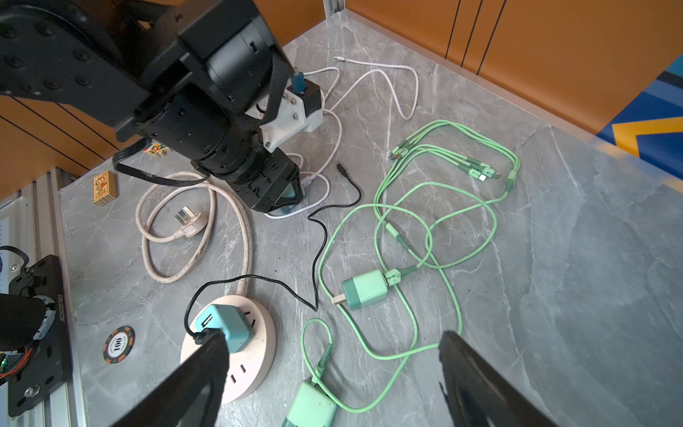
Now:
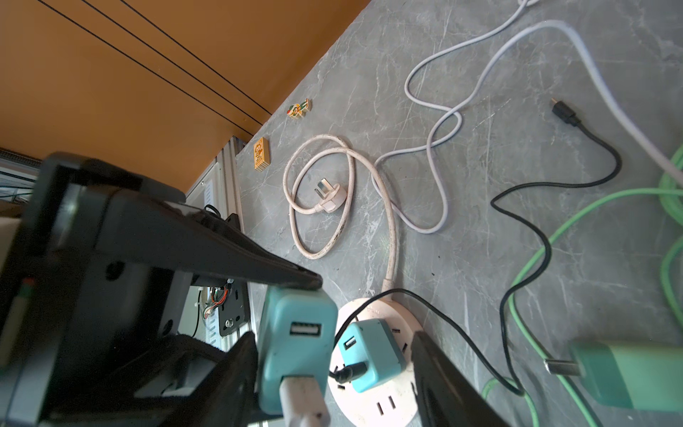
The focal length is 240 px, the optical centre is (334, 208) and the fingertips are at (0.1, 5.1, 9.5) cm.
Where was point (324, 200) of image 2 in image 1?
[185, 226]
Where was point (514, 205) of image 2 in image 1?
[320, 218]
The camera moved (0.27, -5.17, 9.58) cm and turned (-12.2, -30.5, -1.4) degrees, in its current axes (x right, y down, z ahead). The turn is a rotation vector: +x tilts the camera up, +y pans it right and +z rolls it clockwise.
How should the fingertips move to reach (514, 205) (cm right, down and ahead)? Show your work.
Same point in image 1: (320, 218)
Lens distortion: small
Without the rotation = (320, 218) rotated by (12.2, 30.5, 1.4) degrees = (459, 165)
Parallax in x = 459 − 514 = -55 px
Pixels from centre = 459 − 334 = 125 px
Depth = (focal length × move right − pixels from centre × move ahead) ÷ parallax = (240 × 0.27 − 125 × 9.58) ÷ (-55) = (64.8 − 1197.5) ÷ (-55) = -1132.7 ÷ (-55) = 20.6 cm
Right of the camera = (x − centre x) × depth ÷ focal length = (514 − 334) × 20.6 ÷ 240 = 15.5 cm
Down from the camera = (y − centre y) × depth ÷ focal length = (205 − 208) × 20.6 ÷ 240 = -0.3 cm
From the fingertips = (right, down, depth) − fingertips = (15.5, -0.3, 20.6) − (0.1, 5.1, 9.5) = (15.4, -5.4, 11.1) cm
Would closing now pinch that exact spot? no
